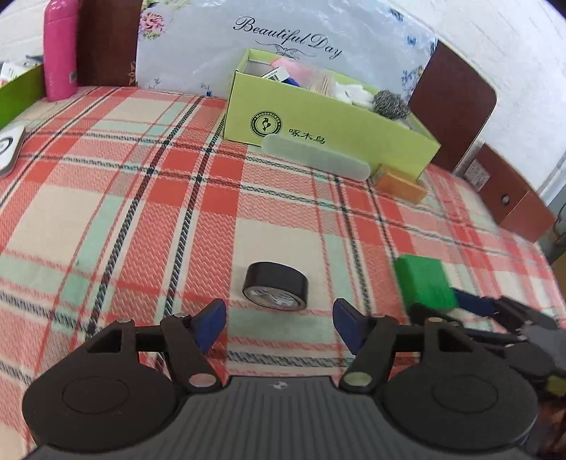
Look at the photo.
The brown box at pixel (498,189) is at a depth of 0.423 meters.
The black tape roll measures 0.042 meters across.
